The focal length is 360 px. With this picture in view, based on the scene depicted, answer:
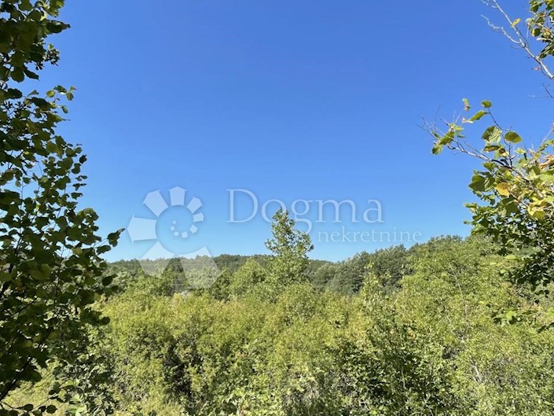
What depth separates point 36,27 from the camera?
1563 millimetres

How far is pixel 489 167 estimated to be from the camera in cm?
171

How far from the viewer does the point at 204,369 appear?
29.2ft

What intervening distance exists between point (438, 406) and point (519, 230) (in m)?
2.89

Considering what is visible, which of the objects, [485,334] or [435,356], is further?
[485,334]

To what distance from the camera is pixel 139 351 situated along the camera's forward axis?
372 inches

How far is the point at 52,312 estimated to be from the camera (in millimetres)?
2321

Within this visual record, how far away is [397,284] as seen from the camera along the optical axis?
2747cm

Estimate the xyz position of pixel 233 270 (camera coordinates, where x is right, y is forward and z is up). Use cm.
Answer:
(-458, 3759, -693)

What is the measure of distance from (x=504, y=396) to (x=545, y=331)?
2.00 m

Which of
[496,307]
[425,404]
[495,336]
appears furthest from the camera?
[495,336]

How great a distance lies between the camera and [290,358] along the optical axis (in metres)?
8.54

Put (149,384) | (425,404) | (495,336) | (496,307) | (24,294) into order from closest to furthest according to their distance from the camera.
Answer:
(24,294) < (496,307) < (425,404) < (495,336) < (149,384)

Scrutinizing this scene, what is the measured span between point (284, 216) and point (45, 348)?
86.6 ft

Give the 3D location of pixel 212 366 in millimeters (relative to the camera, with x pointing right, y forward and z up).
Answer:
(-1661, 8933, -4149)

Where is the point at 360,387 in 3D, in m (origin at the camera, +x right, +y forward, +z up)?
(1.33, 5.51, -2.89)

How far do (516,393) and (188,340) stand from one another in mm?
8091

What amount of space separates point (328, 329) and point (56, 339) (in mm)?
7672

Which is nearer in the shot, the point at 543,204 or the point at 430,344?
the point at 543,204

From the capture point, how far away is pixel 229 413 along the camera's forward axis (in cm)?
372

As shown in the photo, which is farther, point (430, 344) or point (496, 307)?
point (430, 344)

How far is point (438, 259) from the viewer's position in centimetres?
2339

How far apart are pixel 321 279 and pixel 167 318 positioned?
4852cm
